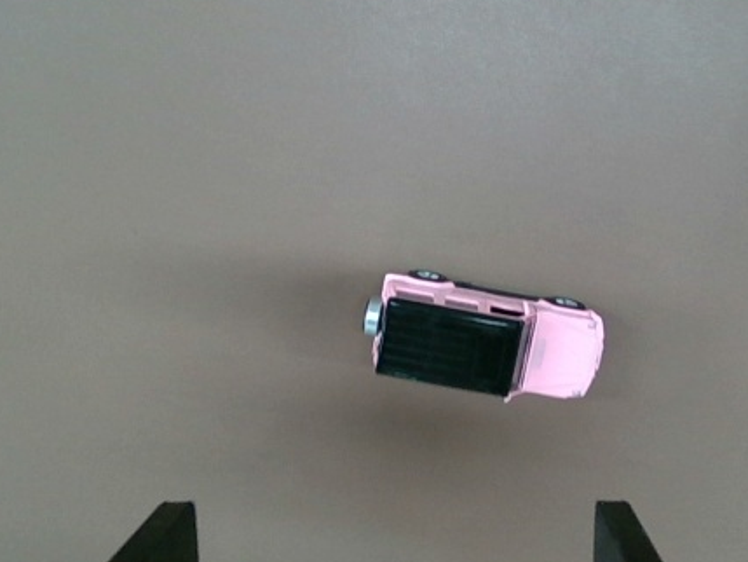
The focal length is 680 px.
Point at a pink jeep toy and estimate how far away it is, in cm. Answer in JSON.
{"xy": [443, 332], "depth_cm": 34.2}
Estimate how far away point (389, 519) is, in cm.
41.7
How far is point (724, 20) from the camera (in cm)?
35.4
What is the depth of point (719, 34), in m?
0.355
